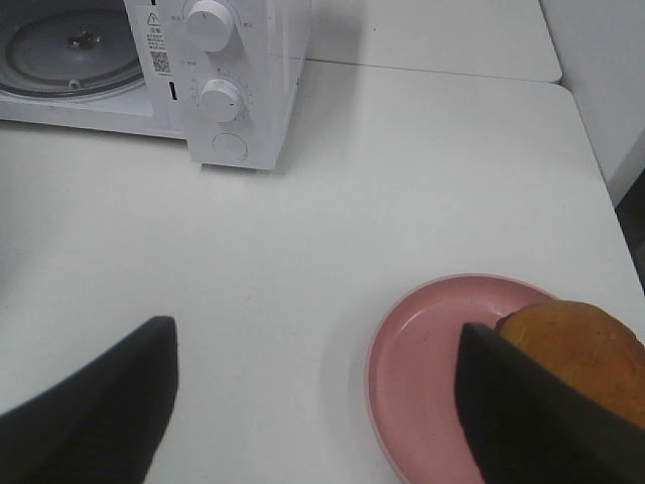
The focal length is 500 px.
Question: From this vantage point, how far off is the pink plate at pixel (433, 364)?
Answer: Its depth is about 414 millimetres.

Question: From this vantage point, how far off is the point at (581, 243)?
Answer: Its depth is about 513 millimetres.

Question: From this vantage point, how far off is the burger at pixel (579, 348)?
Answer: Its depth is about 332 millimetres.

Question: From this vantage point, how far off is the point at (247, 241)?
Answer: Its depth is about 497 millimetres.

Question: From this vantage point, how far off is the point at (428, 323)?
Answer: Its depth is about 435 millimetres.

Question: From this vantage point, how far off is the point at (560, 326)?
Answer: Its depth is about 345 millimetres.

